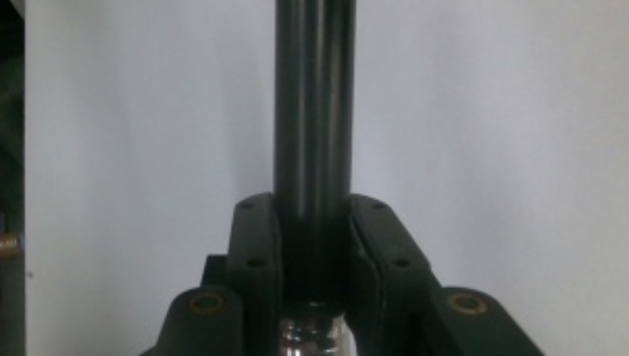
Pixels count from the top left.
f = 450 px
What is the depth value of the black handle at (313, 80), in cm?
The depth is 7.8 cm.

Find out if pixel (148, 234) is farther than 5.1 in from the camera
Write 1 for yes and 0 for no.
1

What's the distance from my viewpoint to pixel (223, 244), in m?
Around 0.179 m.

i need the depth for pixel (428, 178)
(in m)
About 0.186 m from the camera.

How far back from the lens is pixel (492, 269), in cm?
Roughly 17.8 cm from the viewpoint.

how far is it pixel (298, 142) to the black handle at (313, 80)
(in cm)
It's about 1.1 cm.

